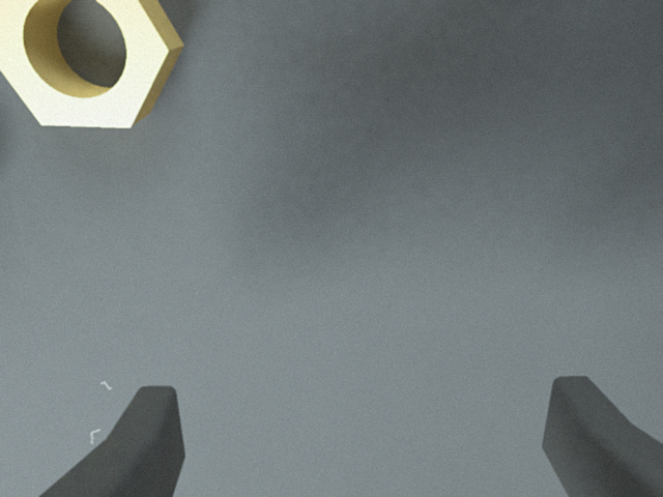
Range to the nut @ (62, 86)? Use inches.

5.6

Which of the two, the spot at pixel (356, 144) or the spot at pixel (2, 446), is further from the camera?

spot at pixel (2, 446)

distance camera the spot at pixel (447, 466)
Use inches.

8.7

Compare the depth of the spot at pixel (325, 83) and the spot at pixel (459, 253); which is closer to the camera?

spot at pixel (325, 83)

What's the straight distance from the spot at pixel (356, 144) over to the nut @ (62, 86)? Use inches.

3.2

